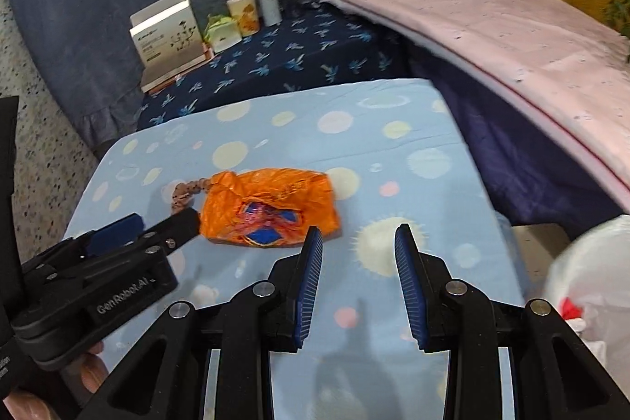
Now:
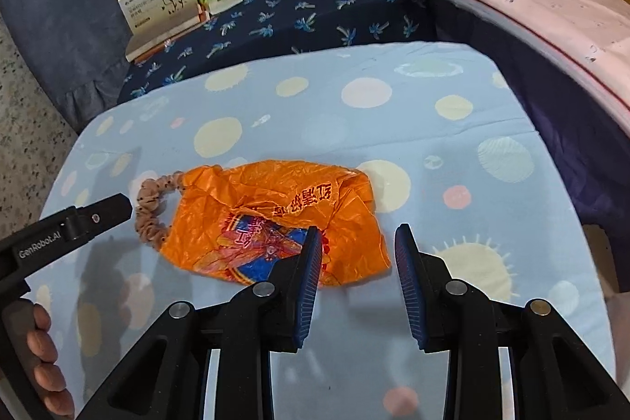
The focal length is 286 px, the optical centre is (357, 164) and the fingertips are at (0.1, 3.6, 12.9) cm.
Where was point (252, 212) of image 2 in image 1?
[256, 199]
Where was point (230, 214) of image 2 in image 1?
[242, 202]
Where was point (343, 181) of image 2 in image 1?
[312, 178]
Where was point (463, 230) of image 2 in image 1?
[391, 209]
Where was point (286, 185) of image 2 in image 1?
[278, 182]
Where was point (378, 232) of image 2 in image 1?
[333, 209]
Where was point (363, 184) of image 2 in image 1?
[325, 180]
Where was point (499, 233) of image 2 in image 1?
[417, 212]
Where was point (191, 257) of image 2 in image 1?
[215, 230]
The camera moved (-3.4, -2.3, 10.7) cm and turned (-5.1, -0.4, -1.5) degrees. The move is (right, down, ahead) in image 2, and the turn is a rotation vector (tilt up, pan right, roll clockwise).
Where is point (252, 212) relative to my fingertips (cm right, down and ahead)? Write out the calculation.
In image 1: (256, 199)
Lens distortion: small
With the camera's turn undone = (256, 199) rotated by (5.1, 0.4, 1.5) degrees = (258, 171)
Shift in y = 171 − 212 = -41 px
Pixels from centre = 171 − 164 = 7 px
Depth = (focal length × move down − pixels from centre × move ahead) / shift = (286 × (-2.3) − 7 × 10.7) / (-41) = (-657.8 − 74.9) / (-41) = -732.7 / (-41) = 17.9 cm
Right of the camera ≈ -7.0 cm
Down from the camera ≈ 3.2 cm
From the fingertips = (right, down, depth) − fingertips = (-7.0, 3.2, 17.9) − (0.1, 3.6, 12.9) = (-7.1, -0.4, 5.0) cm
Would closing now pinch that exact spot? no
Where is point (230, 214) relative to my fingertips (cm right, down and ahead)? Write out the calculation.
In image 1: (242, 202)
Lens distortion: small
With the camera's turn undone = (242, 202) rotated by (5.1, 0.4, 1.5) degrees = (245, 173)
Shift in y = 173 − 214 = -41 px
Pixels from centre = 173 − 164 = 9 px
Depth = (focal length × move down − pixels from centre × move ahead) / shift = (286 × (-2.3) − 9 × 10.7) / (-41) = (-657.8 − 96.3) / (-41) = -754.1 / (-41) = 18.4 cm
Right of the camera ≈ -8.9 cm
Down from the camera ≈ 3.5 cm
From the fingertips = (right, down, depth) − fingertips = (-8.9, 3.5, 18.4) − (0.1, 3.6, 12.9) = (-9.0, -0.1, 5.5) cm
Would closing now pinch that exact spot? no
